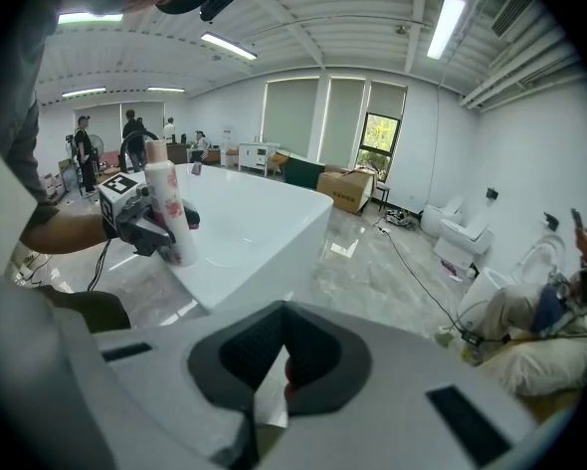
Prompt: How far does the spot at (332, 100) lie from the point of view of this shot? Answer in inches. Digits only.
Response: 99.0

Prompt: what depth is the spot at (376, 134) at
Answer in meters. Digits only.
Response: 2.549

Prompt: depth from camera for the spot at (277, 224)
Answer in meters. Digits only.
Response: 0.911

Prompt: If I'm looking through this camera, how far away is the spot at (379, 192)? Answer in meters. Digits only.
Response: 2.819

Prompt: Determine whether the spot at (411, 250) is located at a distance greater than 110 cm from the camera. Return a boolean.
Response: true

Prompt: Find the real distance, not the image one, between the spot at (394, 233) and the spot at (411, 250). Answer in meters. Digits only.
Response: 0.355

